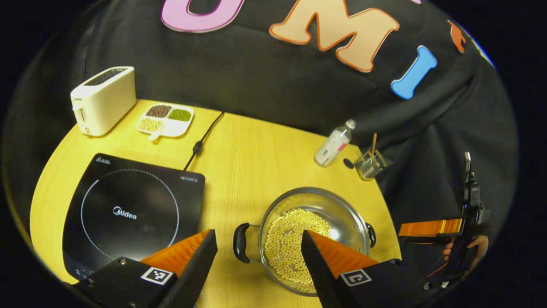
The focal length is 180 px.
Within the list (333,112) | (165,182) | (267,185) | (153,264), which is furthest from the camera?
(333,112)

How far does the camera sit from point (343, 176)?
1.824ft

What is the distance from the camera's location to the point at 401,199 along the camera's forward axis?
2.918 feet

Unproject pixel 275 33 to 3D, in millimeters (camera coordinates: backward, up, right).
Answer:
(-346, 354, 13)

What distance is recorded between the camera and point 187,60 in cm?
37.8

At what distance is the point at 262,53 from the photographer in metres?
0.40

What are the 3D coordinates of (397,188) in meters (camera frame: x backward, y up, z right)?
(-0.941, -0.253, 0.856)

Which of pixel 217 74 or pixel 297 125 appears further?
pixel 297 125

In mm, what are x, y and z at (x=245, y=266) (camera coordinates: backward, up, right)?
(-245, -226, -46)

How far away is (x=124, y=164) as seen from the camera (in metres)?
0.25

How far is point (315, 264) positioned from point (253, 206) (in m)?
0.27

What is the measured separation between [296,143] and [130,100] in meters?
0.56

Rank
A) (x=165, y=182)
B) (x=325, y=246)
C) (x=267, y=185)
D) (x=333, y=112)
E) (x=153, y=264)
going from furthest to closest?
(x=333, y=112), (x=267, y=185), (x=165, y=182), (x=325, y=246), (x=153, y=264)

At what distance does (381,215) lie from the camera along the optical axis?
1.563 ft

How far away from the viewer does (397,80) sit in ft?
1.52

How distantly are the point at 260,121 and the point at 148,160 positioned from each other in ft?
1.31

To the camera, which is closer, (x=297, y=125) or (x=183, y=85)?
(x=183, y=85)

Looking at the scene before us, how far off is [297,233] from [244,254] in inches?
5.44

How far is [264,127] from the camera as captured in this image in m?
0.58

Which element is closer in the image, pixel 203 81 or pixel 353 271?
pixel 353 271

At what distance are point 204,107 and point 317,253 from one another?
21.82 inches

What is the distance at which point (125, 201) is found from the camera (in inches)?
8.07

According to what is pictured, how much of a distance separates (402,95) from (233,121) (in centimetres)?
66.3
